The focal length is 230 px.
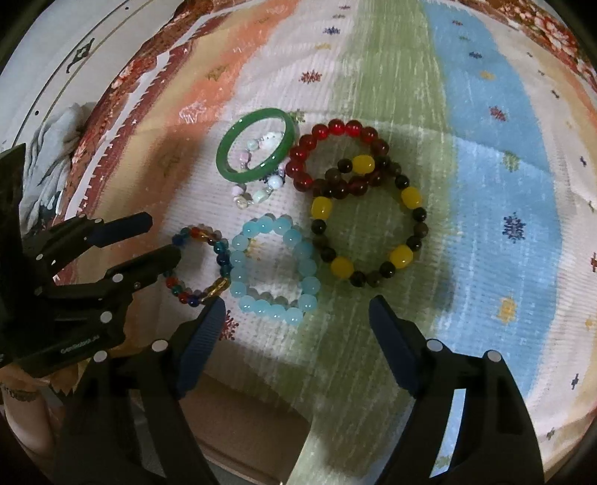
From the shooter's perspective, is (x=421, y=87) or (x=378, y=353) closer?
(x=378, y=353)

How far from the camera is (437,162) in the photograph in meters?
0.137

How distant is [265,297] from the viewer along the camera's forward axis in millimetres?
148

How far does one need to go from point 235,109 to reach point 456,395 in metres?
0.306

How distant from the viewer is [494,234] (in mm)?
115

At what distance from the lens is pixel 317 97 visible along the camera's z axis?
0.176 metres

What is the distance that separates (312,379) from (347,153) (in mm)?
158

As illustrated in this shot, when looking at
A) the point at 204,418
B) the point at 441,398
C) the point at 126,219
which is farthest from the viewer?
the point at 126,219

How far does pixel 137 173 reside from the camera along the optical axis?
21.9 cm

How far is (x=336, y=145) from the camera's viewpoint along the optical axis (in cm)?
16.1

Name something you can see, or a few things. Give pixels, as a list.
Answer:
- crumpled grey cloth [52,160]
- green bangle [223,157]
- red bead bracelet [335,130]
- multicoloured bead bracelet [220,257]
- light blue bead bracelet [272,309]
- pale charm bracelet [258,196]

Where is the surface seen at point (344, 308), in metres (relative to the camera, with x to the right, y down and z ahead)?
(0.028, 0.041, 0.134)

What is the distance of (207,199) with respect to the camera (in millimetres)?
178

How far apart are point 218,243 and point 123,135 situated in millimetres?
307

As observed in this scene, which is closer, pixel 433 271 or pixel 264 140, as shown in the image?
pixel 433 271

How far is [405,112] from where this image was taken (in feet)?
0.499

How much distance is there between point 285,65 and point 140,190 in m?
0.214

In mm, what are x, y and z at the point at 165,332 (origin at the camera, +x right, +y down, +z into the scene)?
(-112, 77, 159)
